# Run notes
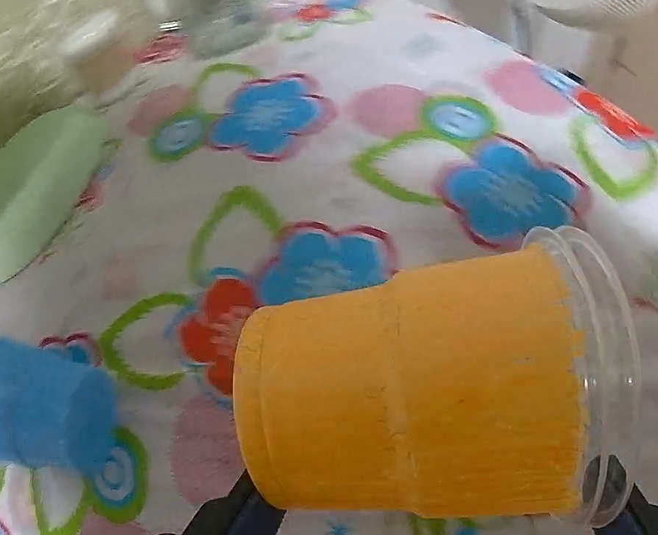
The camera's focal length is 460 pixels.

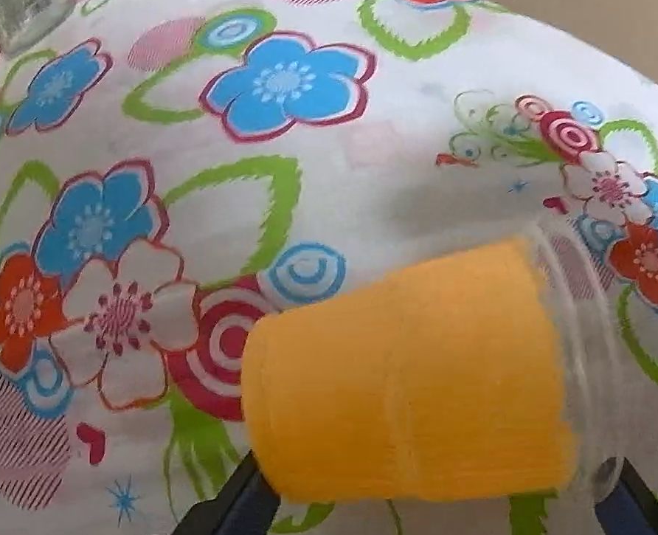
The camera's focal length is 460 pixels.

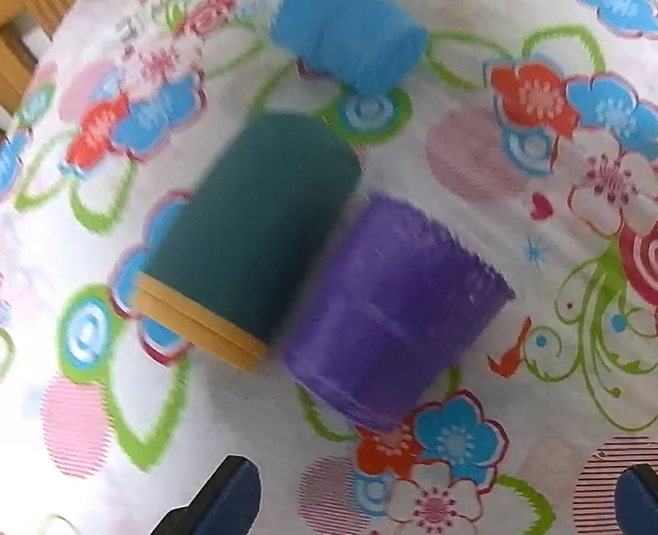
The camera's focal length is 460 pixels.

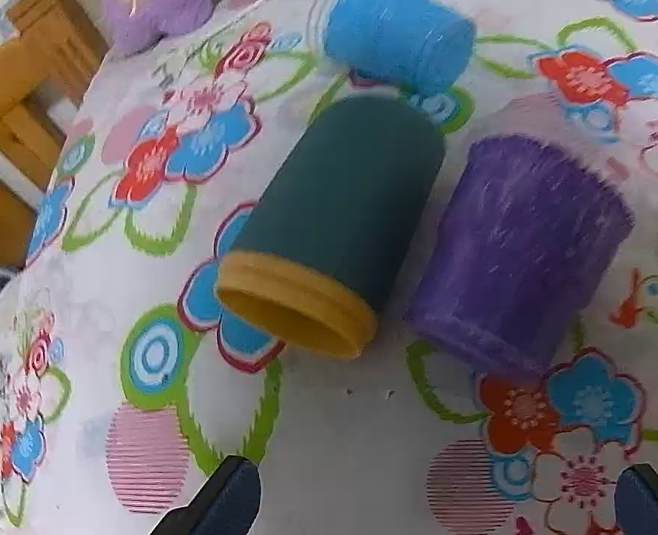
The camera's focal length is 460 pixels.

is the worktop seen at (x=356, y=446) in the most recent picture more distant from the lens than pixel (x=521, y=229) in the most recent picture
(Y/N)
Y.
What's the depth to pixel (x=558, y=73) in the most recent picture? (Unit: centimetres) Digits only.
24.7
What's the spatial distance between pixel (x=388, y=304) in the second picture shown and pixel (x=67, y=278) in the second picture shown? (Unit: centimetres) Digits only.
16.3
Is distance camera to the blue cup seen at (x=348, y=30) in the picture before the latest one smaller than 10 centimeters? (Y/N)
N.
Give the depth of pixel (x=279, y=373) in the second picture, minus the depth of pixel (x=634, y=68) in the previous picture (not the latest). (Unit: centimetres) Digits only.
-14.6
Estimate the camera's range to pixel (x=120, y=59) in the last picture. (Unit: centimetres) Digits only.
45.9
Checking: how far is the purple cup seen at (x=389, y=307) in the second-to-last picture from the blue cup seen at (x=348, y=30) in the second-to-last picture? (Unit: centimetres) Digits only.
16.0
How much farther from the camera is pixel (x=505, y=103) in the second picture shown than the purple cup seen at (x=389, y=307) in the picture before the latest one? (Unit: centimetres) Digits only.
4.5
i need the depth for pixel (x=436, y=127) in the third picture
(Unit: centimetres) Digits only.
24.5
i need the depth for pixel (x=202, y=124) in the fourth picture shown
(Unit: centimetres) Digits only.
31.8
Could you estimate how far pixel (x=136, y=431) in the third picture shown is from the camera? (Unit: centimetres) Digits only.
21.3
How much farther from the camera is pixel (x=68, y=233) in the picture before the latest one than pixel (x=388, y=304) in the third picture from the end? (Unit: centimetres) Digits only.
17.5
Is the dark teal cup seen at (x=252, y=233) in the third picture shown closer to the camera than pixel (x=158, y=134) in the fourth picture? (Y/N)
Y.
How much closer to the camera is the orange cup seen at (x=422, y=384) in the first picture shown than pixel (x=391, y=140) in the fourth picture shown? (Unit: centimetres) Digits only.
10.3
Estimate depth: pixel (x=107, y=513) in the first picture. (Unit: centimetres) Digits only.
19.7
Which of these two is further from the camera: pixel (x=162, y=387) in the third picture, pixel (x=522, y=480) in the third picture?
pixel (x=162, y=387) in the third picture
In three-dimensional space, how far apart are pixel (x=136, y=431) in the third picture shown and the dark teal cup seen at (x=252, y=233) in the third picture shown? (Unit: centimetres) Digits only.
12.4
